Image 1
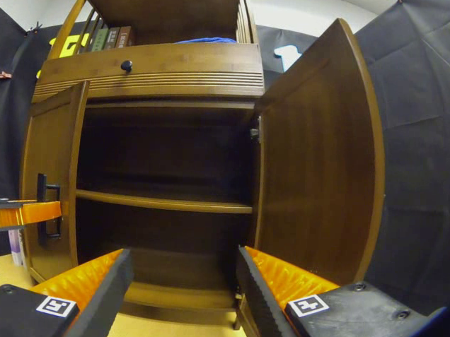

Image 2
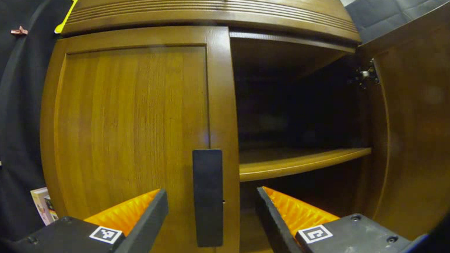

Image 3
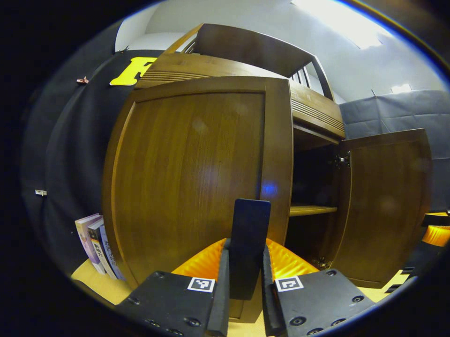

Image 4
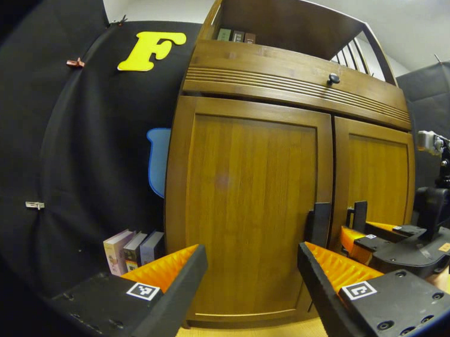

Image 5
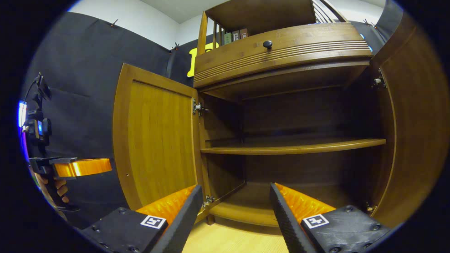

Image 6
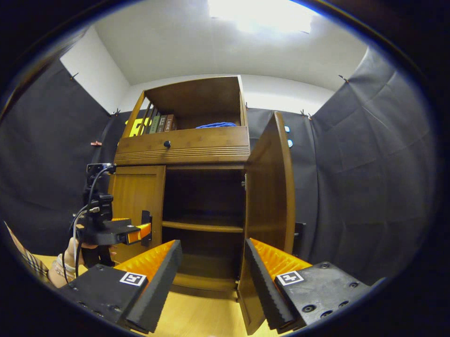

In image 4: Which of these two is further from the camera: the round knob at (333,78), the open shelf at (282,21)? the open shelf
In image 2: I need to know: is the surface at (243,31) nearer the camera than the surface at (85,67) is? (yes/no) no
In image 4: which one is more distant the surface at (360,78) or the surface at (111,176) the surface at (111,176)
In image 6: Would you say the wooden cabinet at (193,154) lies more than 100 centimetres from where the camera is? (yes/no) no
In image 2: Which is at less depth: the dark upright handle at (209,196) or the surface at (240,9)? the dark upright handle at (209,196)
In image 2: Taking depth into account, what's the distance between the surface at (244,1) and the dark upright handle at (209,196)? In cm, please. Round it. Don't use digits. thirty centimetres
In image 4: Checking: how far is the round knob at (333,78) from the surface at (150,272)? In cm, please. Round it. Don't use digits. forty-two centimetres
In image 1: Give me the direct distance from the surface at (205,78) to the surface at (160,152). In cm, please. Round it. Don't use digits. forty-four centimetres
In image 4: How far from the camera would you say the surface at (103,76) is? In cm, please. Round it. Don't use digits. sixty-four centimetres
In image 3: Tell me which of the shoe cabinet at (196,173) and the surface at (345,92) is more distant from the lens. the surface at (345,92)
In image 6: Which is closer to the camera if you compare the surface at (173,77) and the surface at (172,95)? the surface at (172,95)
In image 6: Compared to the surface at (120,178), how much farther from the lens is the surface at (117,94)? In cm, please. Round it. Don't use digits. one hundred eleven centimetres
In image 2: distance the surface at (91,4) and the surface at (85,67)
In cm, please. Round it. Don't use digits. fourteen centimetres
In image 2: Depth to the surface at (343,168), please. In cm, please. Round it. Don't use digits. thirty-six centimetres
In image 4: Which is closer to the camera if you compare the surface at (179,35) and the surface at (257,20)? the surface at (257,20)
